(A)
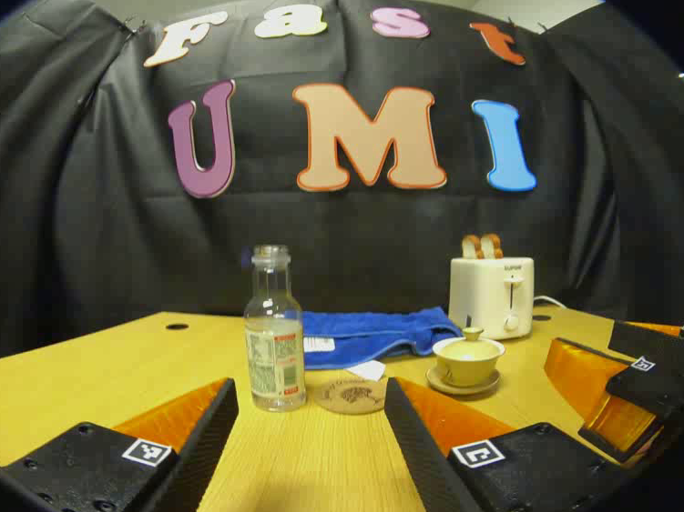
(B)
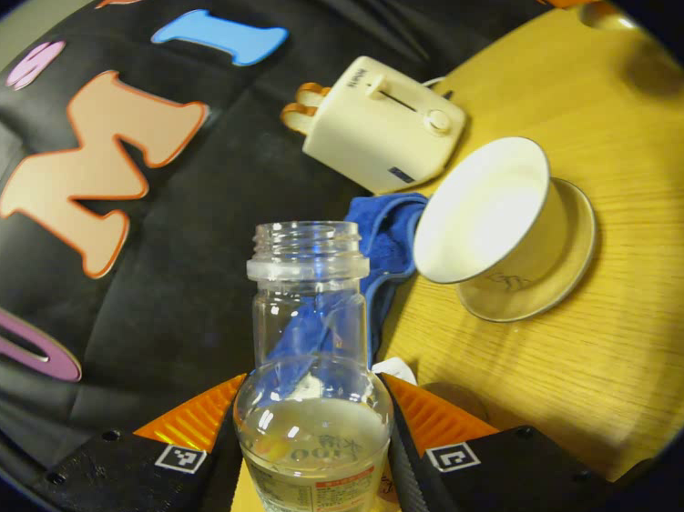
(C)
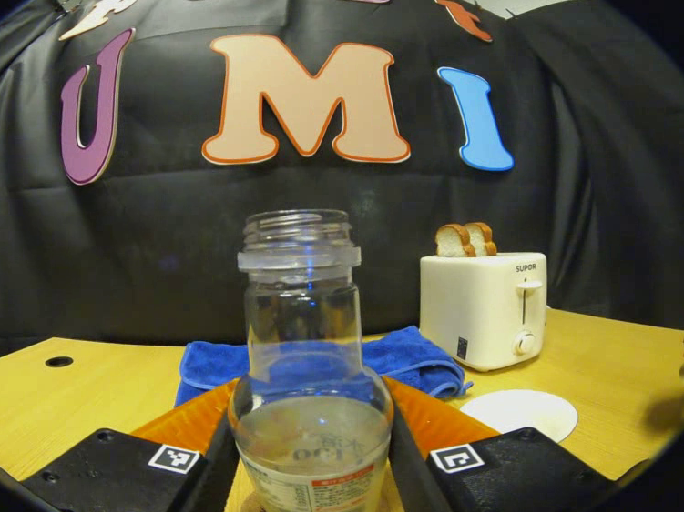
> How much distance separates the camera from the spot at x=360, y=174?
Approximately 45.1 cm
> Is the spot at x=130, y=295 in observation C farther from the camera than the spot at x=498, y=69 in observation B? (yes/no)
Yes
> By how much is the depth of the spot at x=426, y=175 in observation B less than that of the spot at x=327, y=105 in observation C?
9.4 cm
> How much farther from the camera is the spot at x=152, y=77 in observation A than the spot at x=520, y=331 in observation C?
33.2 cm
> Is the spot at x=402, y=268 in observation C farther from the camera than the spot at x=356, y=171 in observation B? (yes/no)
Yes
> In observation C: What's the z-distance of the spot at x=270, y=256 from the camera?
Approximately 8.5 cm
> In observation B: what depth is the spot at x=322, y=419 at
Approximately 8.4 cm
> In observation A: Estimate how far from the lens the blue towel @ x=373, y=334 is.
Approximately 50.6 cm
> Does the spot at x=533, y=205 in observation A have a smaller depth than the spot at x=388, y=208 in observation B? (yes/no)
No
